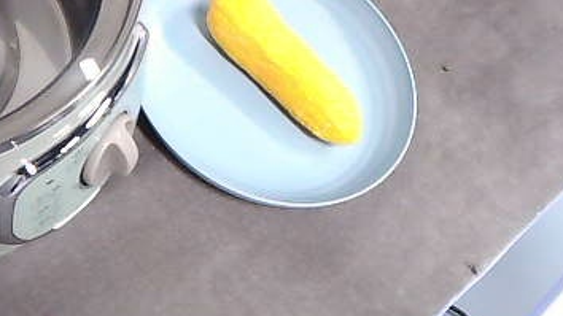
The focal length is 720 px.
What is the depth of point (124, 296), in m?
0.41
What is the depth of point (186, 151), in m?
0.44
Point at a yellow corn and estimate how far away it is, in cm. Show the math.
Position in the image: (247, 24)
Endpoints: (263, 88), (307, 44)
Span in pixels = √((307 − 263)² + (88 − 44)²) = 62 px
Actual span ≈ 4.0 cm
Distance = focal length × actual span / span in pixels = 720 × 4.0 / 62 = 46.5 cm
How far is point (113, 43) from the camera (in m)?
0.32
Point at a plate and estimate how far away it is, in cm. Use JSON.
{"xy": [212, 115], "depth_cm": 46.5}
